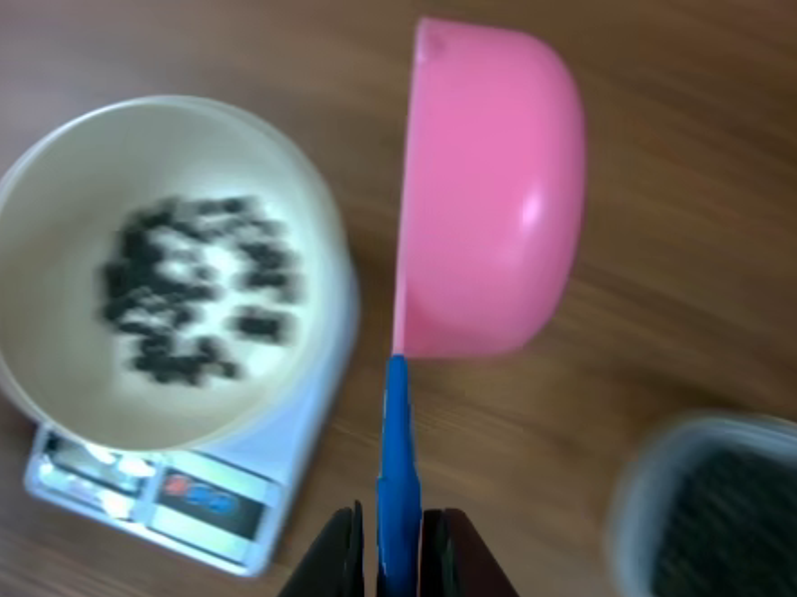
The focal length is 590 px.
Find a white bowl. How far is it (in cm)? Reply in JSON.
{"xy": [157, 146], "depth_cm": 30.2}
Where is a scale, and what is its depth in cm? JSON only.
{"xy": [201, 498], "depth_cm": 34.0}
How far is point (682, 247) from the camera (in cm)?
37.2
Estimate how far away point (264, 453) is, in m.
0.34
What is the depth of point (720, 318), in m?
0.37
